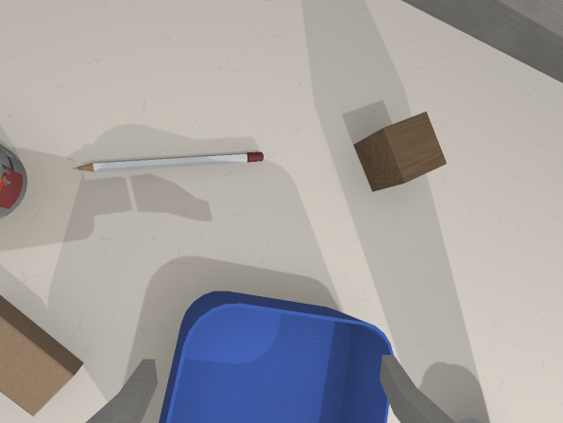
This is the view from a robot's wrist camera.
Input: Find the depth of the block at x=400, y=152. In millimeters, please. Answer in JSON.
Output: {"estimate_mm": 252}
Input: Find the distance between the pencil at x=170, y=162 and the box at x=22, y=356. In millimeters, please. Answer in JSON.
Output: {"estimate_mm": 144}
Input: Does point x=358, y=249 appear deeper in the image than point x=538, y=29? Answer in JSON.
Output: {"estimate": false}
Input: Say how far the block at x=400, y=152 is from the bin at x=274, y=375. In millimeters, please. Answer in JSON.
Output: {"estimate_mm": 193}
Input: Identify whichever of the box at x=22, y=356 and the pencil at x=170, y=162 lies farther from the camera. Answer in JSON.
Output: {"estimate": "pencil"}
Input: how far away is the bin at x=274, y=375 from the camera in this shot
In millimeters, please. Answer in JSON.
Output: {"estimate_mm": 248}
